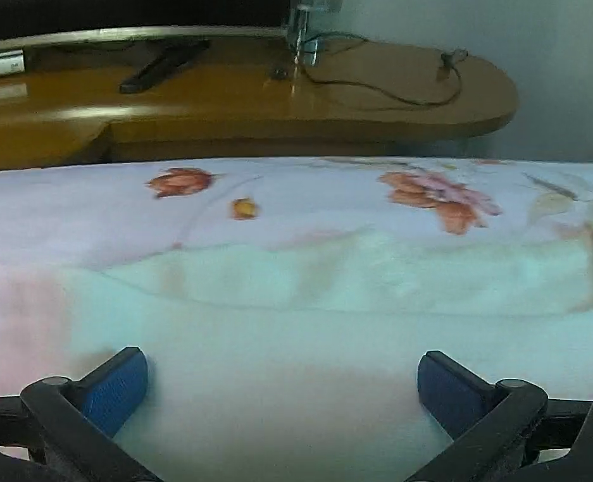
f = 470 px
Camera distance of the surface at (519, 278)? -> 21.9 centimeters
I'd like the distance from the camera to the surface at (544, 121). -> 113.3 centimeters
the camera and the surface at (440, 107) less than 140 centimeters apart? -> yes
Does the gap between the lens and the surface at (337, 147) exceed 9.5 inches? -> yes
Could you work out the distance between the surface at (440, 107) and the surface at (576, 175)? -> 34.9 centimeters
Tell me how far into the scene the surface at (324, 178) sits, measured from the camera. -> 27.6 centimeters
